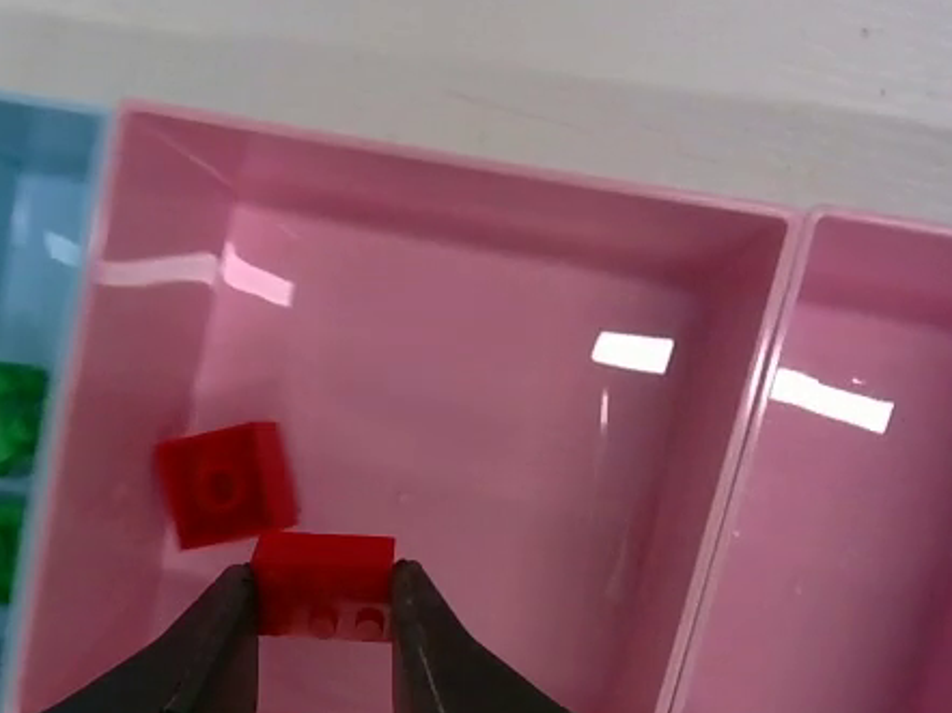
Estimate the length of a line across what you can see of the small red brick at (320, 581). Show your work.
True span ≈ 1.7 cm
Endpoints: (317, 636), (323, 535)
Span in the image = sqrt((323 - 317)^2 + (636 - 535)^2) = 101 px
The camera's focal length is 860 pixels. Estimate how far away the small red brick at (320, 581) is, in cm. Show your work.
Depth = focal length * true span / span in the image = 860 * 1.7 / 101 = 14.5 cm
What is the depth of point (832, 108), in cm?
22.1
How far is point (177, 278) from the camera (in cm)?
23.6
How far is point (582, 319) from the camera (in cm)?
23.8
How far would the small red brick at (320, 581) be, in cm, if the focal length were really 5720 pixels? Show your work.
Depth = focal length * true span / span in the image = 5720 * 1.7 / 101 = 96.3 cm
